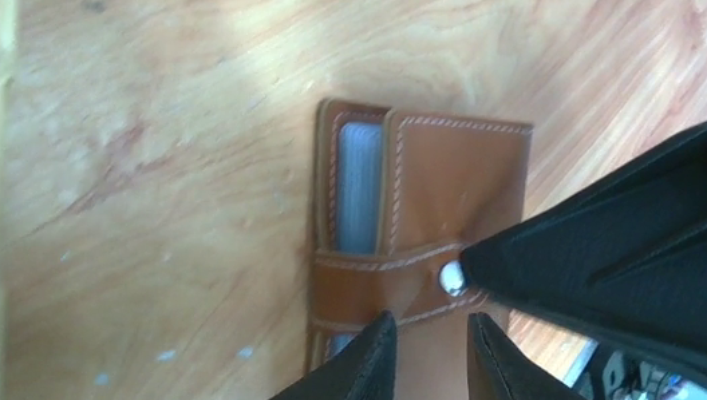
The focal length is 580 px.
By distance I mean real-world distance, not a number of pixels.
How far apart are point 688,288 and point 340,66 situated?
0.353 feet

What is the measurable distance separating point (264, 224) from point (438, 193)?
0.048 m

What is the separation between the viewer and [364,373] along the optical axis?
9.8 centimetres

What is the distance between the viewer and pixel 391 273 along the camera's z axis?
0.154 m

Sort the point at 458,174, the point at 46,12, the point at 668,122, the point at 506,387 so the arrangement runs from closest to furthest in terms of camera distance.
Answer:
the point at 506,387
the point at 46,12
the point at 458,174
the point at 668,122

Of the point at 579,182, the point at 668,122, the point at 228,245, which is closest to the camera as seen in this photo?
the point at 228,245

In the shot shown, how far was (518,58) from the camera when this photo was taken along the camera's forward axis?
220 mm

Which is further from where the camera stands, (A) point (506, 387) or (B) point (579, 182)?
(B) point (579, 182)

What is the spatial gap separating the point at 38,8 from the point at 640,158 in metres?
0.137

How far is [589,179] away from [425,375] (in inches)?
6.46

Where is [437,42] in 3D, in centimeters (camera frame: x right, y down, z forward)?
(2.7, -5.0, 18.7)

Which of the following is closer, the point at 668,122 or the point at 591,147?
the point at 591,147

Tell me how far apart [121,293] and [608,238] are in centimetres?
11.9

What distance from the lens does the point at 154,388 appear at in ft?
0.444

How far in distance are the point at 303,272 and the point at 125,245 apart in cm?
4.8

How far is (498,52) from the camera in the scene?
0.210 metres

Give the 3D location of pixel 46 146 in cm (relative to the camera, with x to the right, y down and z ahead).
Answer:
(-5.7, -1.0, 11.6)

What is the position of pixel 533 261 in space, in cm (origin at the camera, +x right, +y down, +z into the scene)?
(4.9, 1.7, 15.3)

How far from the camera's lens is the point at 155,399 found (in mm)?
136

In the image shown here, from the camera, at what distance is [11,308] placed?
0.115m

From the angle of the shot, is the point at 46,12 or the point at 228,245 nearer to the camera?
the point at 46,12

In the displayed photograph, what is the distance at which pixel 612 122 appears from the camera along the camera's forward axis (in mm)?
285

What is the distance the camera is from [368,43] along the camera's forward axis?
0.168 meters
